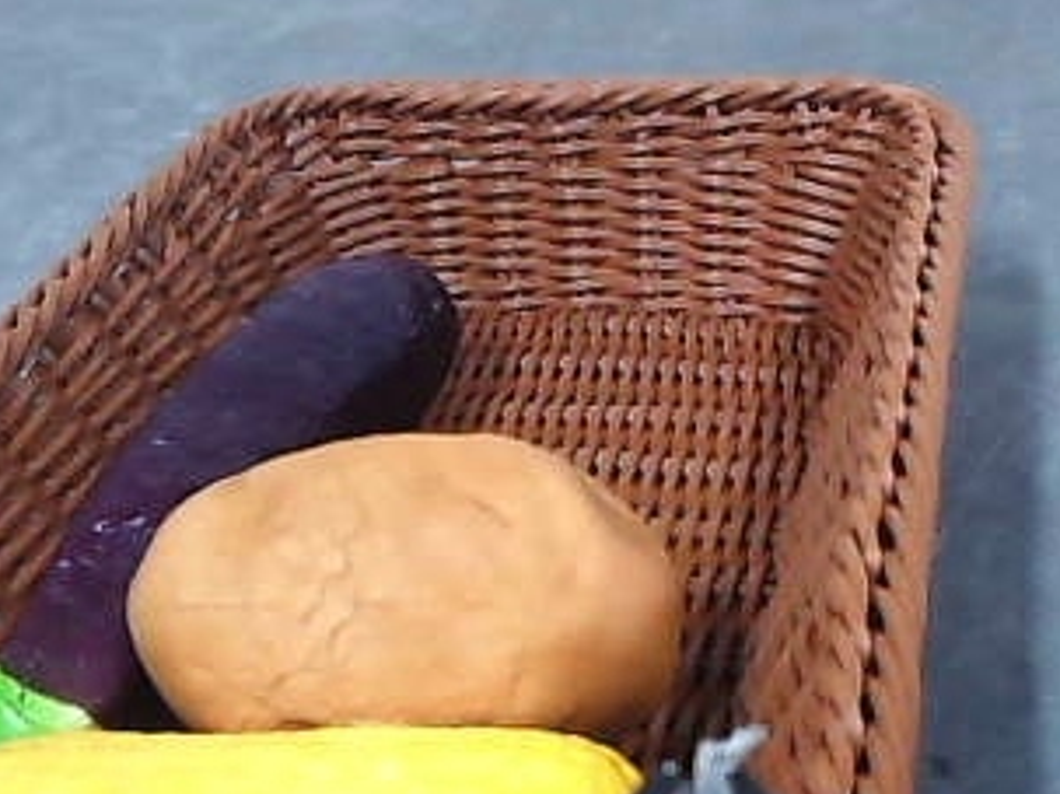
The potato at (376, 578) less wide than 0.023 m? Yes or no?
No.
